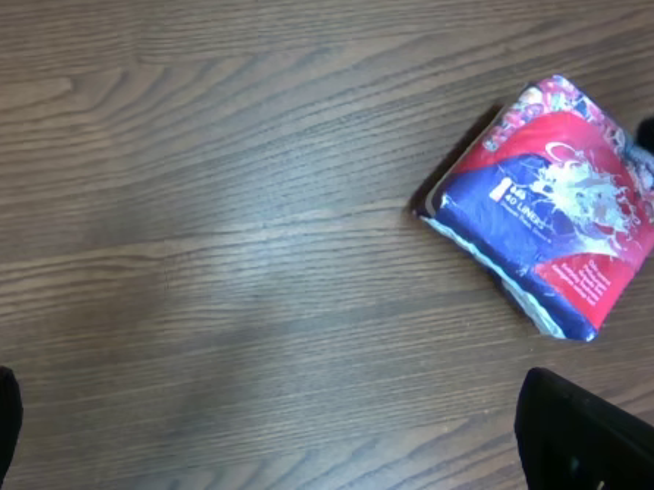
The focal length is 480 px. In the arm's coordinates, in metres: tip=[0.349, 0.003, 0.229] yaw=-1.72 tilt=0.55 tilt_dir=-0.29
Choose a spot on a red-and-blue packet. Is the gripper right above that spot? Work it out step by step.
Red-and-blue packet: at (556, 201)
Where the gripper would land: (231, 305)
Gap right in the picture: about 0.201 m
Gap up in the picture: about 0.069 m
Picture right, in the arm's axes = (cos(yaw), sin(yaw)) = (cos(-1.72), sin(-1.72)) = (-0.149, -0.989)
Picture up, in the arm's axes = (-sin(yaw), cos(yaw)) = (0.989, -0.149)
Move = gap right * picture right + gap up * picture up = 0.201 * (-0.149, -0.989) + 0.069 * (0.989, -0.149) = (0.038, -0.209) m
New position = tip + move = (0.349, 0.003) + (0.038, -0.209) = (0.387, -0.206) m
Distance to move = sqrt(0.038^2 + (-0.209)^2) = 0.212 m
Lined up (within 0.02 m)? 0.212 >= 0.02, so no
